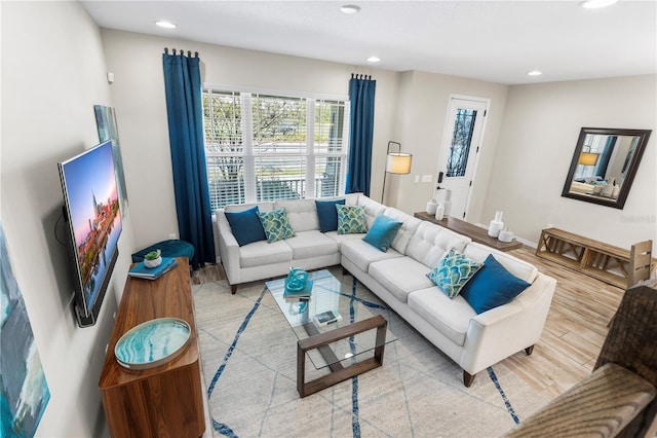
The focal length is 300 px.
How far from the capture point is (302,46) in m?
3.26

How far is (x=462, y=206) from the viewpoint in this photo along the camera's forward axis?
5605 millimetres

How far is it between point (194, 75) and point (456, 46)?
2754 mm

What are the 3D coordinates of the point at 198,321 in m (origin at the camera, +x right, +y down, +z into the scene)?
(-1.22, 0.96, 2.82)

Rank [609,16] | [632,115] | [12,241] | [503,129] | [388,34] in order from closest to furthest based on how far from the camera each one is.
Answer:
[12,241] → [609,16] → [388,34] → [632,115] → [503,129]

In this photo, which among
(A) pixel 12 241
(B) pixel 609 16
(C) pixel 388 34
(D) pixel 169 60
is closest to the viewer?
(A) pixel 12 241

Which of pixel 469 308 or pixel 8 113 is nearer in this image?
pixel 8 113

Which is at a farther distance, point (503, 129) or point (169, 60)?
point (503, 129)

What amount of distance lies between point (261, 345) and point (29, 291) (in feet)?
5.69

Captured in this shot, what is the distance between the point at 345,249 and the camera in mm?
3574

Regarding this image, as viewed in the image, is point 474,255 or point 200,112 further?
point 200,112

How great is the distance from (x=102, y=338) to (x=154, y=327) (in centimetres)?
44

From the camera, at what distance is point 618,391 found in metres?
0.37

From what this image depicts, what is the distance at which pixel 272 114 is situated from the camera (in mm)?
3916

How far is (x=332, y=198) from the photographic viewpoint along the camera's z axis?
13.7 feet

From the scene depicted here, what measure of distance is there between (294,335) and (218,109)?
2728 millimetres

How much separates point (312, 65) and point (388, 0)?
2.15 m

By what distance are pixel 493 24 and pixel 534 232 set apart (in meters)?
3.83

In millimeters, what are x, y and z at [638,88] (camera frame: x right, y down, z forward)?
(3815, -1601, 3695)

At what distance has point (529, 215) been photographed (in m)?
4.99

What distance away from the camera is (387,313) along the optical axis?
9.92ft

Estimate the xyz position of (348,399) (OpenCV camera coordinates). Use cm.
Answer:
(14, 126, 210)

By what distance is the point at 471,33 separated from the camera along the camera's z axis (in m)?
2.51
